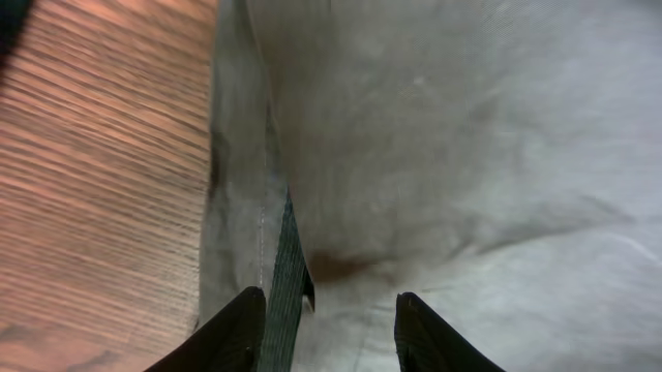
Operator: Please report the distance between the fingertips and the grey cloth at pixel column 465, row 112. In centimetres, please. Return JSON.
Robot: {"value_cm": 7.7}
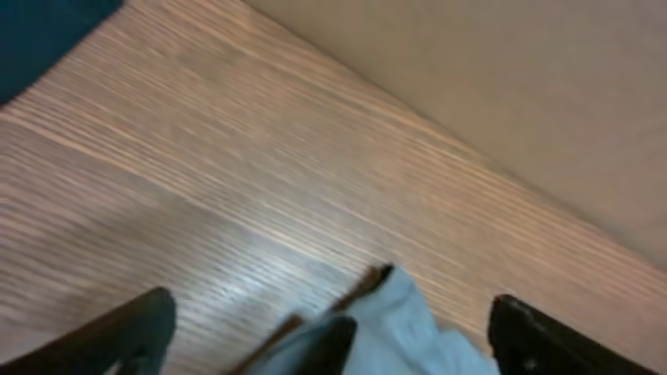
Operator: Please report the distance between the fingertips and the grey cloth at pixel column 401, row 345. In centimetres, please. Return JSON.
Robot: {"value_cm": 13.1}
